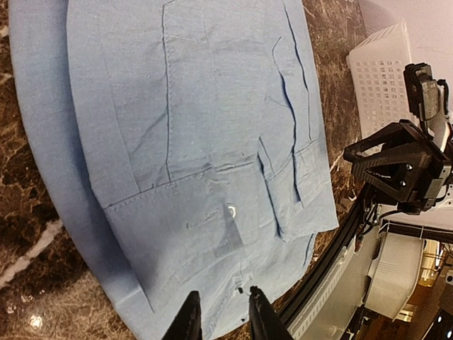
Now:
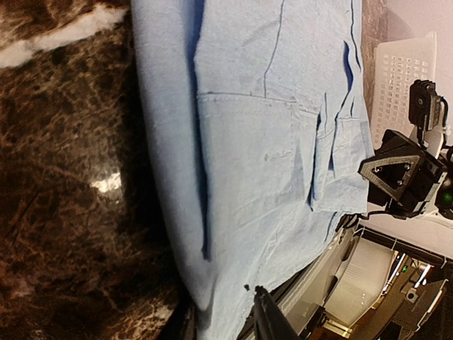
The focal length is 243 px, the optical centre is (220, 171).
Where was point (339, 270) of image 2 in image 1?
[370, 269]
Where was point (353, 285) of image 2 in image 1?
[387, 281]
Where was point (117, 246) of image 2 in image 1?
[111, 329]
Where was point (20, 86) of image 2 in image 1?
[31, 276]
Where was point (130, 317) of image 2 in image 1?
out of view
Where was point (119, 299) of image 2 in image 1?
out of view
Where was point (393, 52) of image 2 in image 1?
[365, 57]
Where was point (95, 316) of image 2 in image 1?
out of view
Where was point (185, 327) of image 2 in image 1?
on the gripper
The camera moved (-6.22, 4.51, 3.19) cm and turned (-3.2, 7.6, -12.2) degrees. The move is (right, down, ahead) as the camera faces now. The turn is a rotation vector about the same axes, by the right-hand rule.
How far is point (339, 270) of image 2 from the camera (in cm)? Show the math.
Same point in image 1: (370, 269)
Lens distortion: too large to triangulate
Depth ≈ 68.5 cm
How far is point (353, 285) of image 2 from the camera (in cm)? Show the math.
Same point in image 1: (387, 281)
Lens distortion: too large to triangulate
Depth ≈ 63.6 cm
